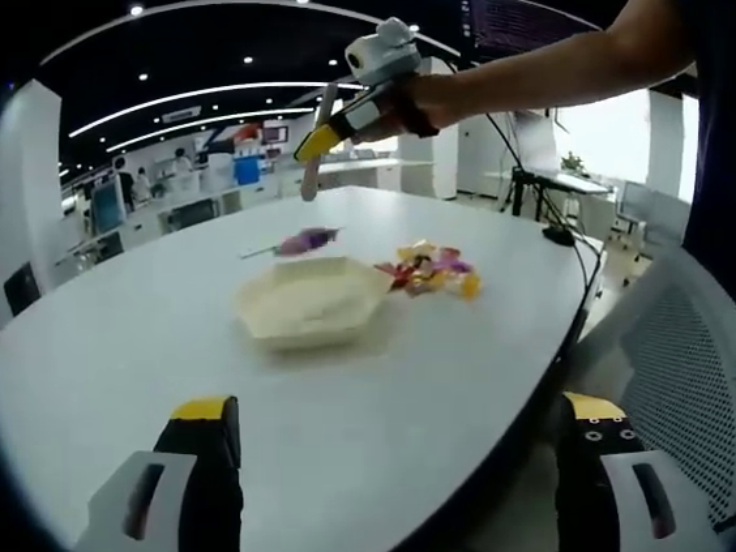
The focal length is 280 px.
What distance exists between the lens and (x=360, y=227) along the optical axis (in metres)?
0.715

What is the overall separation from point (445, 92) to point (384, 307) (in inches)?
11.32

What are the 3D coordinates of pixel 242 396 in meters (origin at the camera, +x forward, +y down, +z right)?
(0.239, 0.118, -0.130)

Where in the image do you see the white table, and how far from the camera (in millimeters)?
(163, 317), 371 millimeters

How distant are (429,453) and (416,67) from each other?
1.287 ft

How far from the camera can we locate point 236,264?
0.554m

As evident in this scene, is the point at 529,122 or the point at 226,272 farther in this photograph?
the point at 529,122

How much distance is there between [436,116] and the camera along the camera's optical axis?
288mm

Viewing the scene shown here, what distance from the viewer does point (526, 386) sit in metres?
0.222

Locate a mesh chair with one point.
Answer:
(698,371)

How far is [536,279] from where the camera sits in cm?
41.1

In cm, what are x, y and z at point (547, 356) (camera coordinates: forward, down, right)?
(25.3, 9.1, 19.9)

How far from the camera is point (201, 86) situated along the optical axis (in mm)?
3452

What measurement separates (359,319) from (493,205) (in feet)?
14.766

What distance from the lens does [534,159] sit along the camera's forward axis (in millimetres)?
818

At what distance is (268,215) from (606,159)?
448.2cm

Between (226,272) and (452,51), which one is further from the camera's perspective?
(452,51)

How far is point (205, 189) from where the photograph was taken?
7.095 feet

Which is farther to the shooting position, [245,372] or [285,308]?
[285,308]
